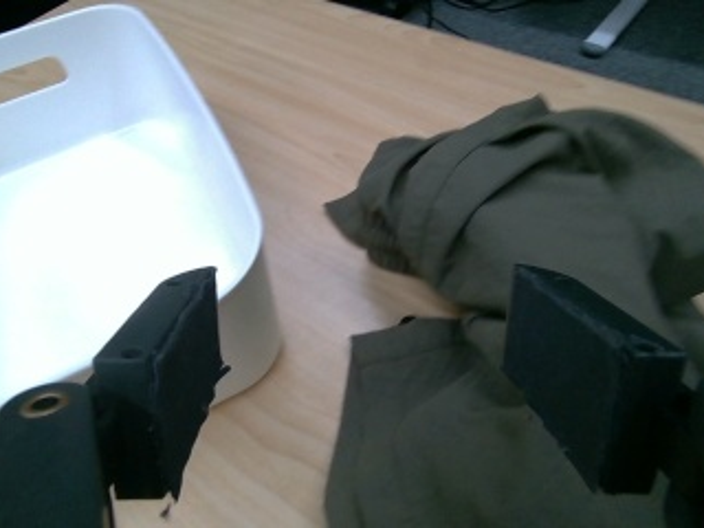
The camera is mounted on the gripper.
[request] Estimate the camera's range to the white plastic bin at (x=23, y=240).
[reply] 13.1 in.
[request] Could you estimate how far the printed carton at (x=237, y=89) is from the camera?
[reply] The camera can't see the printed carton from here.
[request] Can you see the crumpled olive-green cloth?
[reply] Yes.
